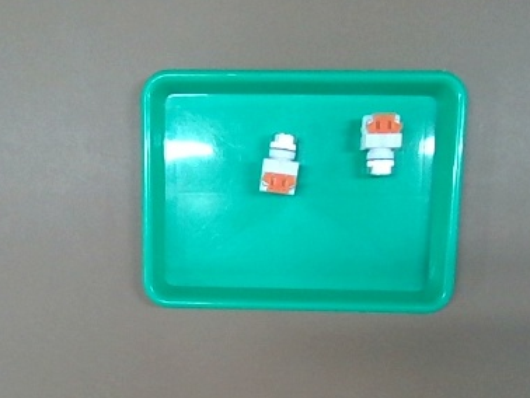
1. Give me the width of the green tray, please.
around 0.337 m
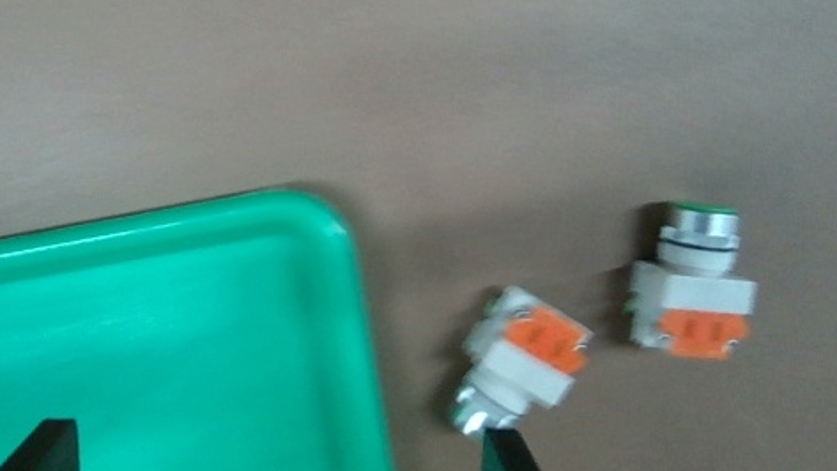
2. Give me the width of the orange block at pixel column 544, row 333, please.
around 0.020 m
